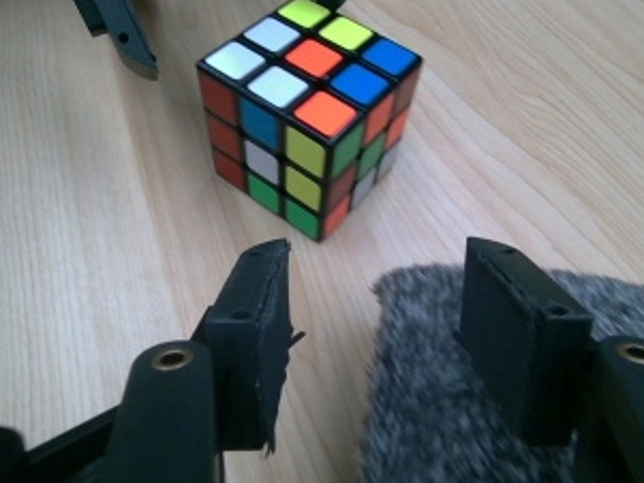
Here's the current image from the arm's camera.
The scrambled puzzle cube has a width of 7.8 centimeters.
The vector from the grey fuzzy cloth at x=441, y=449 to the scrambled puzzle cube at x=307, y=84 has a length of 11.5 centimeters.
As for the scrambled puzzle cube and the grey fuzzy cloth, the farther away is the scrambled puzzle cube.
